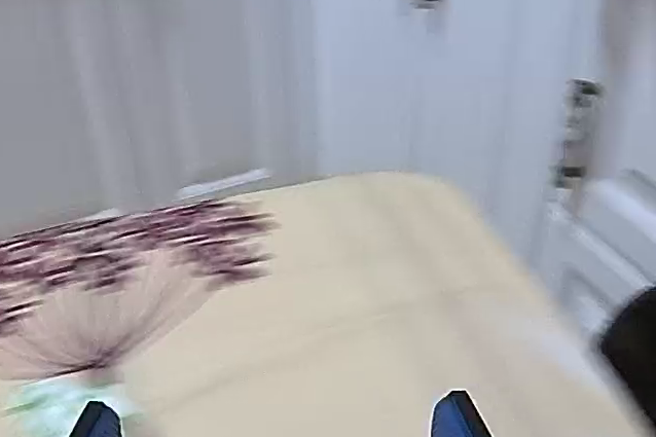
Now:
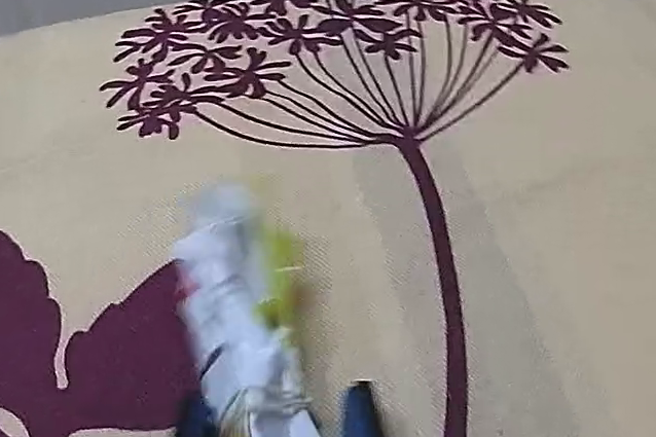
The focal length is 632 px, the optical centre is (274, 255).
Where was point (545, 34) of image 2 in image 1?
[253, 245]
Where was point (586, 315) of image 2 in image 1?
out of view
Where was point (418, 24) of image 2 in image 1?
[148, 253]
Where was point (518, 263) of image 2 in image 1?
out of view
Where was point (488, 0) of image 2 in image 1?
[212, 218]
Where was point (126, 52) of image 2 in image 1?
out of view
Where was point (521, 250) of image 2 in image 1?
out of view
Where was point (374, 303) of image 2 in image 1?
out of view
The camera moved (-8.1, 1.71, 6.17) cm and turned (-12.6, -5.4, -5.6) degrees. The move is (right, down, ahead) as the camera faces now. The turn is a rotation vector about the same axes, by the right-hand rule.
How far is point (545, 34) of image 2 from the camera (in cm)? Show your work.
Same point in image 1: (253, 245)
Lens distortion: too large to triangulate
Depth by eye ≈ 21.3 cm
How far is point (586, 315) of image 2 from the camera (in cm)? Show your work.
Same point in image 1: out of view, so can't triangulate
Depth by eye ≈ 13.7 cm
